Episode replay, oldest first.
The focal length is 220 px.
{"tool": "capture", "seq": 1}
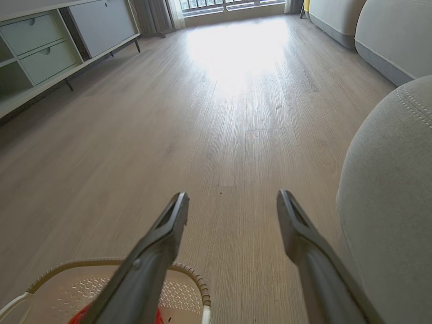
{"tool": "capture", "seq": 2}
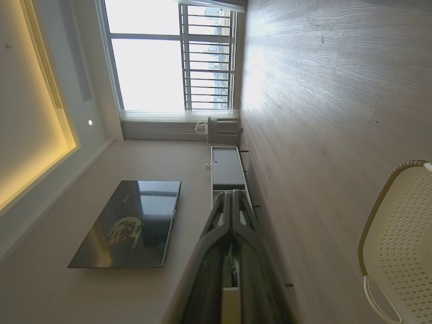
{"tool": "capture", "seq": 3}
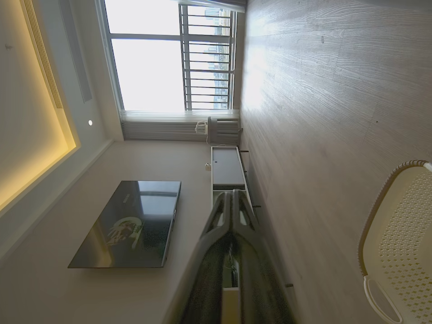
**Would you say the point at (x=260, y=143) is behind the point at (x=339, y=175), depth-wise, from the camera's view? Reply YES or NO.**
YES

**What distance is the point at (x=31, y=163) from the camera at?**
263.1 cm

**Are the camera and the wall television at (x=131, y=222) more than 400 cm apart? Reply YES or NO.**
NO

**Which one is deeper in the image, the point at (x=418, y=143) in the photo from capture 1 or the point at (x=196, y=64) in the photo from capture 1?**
the point at (x=196, y=64) in the photo from capture 1

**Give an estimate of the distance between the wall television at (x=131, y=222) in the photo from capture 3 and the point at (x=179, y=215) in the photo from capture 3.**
45.2 cm

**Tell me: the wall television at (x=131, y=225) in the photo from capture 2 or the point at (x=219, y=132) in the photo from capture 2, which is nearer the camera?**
the wall television at (x=131, y=225) in the photo from capture 2

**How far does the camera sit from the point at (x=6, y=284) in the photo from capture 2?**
174.7 cm

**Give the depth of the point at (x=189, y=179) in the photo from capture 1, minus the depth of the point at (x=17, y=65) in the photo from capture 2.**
-182.9 cm

